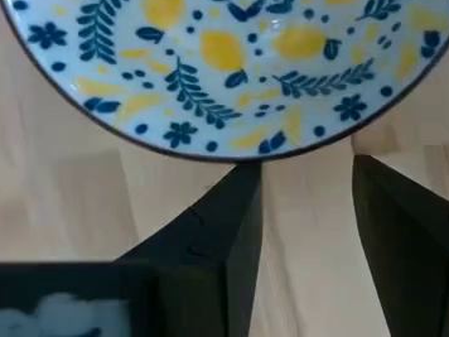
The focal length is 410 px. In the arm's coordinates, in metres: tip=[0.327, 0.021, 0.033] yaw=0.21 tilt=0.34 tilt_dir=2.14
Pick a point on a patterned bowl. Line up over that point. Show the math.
Patterned bowl: at (236, 10)
Spot straight below the gripper: (321, 153)
Gap right in the picture ≈ -0.029 m
Gap up in the picture ≈ 0.050 m
Picture right, in the arm's axes = (cos(yaw), sin(yaw)) = (cos(0.21), sin(0.21)) = (0.978, 0.208)
Picture up, in the arm's axes = (-sin(yaw), cos(yaw)) = (-0.208, 0.978)
Move = gap right × picture right + gap up × picture up = -0.029 × (0.978, 0.208) + 0.050 × (-0.208, 0.978) = (-0.039, 0.043) m
Target = tip + move = (0.327, 0.021) + (-0.039, 0.043) = (0.288, 0.064) m
Length of the move = √((-0.039)² + 0.043²) = 0.058 m
Lined up already (within 0.02 m)? 0.058 ≥ 0.02, so no
